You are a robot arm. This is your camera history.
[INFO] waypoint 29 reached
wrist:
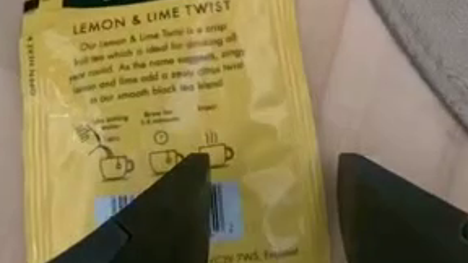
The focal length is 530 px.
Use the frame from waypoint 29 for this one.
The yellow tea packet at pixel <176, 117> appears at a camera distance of 0.11 metres.
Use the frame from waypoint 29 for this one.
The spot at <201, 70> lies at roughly 0.11 metres from the camera.
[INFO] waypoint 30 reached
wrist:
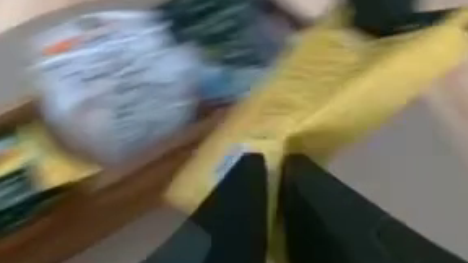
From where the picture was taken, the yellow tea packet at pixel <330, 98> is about 0.12 metres away.
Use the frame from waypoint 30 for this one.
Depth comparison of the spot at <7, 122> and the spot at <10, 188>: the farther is the spot at <7, 122>.
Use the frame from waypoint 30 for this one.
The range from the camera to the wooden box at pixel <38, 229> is 0.25 metres.
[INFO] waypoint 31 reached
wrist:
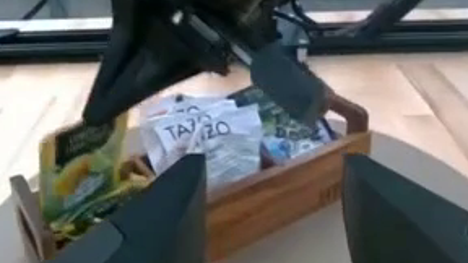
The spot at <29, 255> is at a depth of 0.35 metres.
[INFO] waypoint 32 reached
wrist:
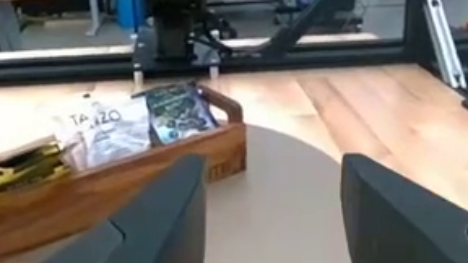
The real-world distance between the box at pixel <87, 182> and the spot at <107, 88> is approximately 0.34 metres.
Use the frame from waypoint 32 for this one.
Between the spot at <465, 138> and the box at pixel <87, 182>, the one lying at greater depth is the spot at <465, 138>.
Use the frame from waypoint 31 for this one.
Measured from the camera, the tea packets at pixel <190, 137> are 0.34 metres away.
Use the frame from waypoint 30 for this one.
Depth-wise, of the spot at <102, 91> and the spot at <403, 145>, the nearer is the spot at <102, 91>.
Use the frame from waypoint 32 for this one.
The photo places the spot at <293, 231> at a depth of 0.42 metres.
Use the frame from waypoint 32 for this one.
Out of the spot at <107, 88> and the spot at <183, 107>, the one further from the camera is the spot at <107, 88>.
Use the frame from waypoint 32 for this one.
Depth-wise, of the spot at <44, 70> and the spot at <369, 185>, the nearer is the spot at <369, 185>.
